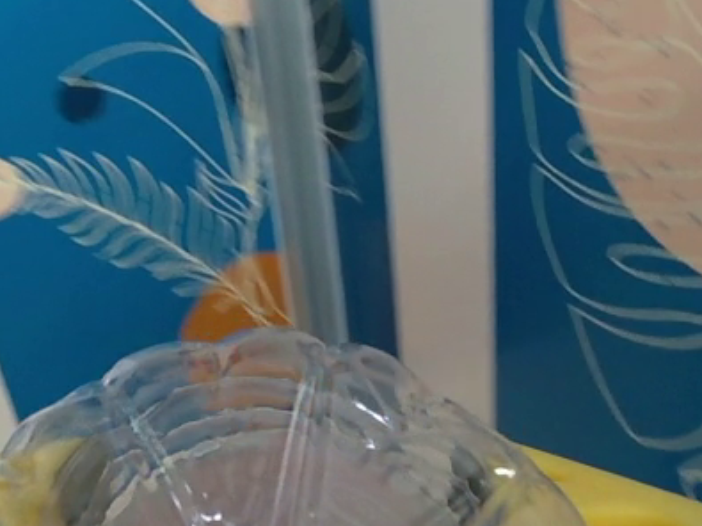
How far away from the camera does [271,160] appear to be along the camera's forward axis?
0.575 m

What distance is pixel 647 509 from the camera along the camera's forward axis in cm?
7.7

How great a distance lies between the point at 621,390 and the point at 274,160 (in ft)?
1.099

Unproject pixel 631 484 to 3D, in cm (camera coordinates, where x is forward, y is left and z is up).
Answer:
(8.2, -3.0, -2.4)

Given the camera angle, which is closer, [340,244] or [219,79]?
[219,79]

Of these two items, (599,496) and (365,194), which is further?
(365,194)

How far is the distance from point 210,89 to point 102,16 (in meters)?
0.098

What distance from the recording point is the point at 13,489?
0.072 metres

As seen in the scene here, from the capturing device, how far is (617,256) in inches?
12.04

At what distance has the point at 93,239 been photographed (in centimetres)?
52.9

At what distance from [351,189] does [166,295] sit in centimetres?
18.3

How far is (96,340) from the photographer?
1.848 ft

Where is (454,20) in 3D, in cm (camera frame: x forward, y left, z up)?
(35.5, -5.2, 12.3)

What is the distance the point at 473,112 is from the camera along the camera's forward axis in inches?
14.29

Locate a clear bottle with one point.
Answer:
[267, 507]

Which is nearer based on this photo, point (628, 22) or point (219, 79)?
point (628, 22)

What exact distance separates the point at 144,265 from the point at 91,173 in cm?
9.0

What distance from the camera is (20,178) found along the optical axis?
0.486 meters
